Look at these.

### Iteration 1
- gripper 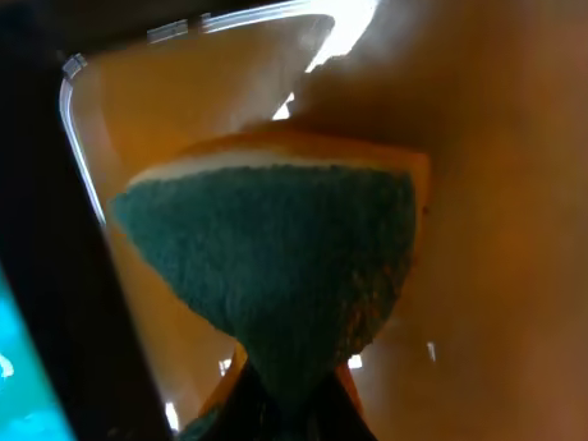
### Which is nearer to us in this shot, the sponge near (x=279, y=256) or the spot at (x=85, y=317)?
the sponge near (x=279, y=256)

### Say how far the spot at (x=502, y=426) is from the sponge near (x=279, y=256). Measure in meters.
0.126 m

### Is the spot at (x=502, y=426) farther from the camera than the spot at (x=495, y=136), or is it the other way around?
the spot at (x=502, y=426)

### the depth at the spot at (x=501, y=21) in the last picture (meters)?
0.111 m


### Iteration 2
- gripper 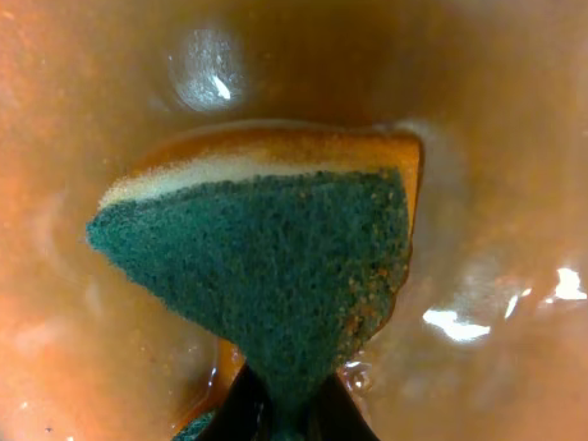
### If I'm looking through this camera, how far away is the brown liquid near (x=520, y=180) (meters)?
0.086 m

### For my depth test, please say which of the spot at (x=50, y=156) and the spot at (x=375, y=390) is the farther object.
the spot at (x=375, y=390)

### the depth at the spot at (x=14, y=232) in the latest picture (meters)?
0.086 m

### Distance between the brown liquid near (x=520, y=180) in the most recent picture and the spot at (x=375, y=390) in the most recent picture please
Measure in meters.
0.060 m

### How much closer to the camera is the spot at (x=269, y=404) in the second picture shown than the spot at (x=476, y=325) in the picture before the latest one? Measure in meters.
0.063 m

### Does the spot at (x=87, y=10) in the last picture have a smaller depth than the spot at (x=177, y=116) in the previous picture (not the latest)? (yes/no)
yes

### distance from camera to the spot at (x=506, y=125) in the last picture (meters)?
0.082 m

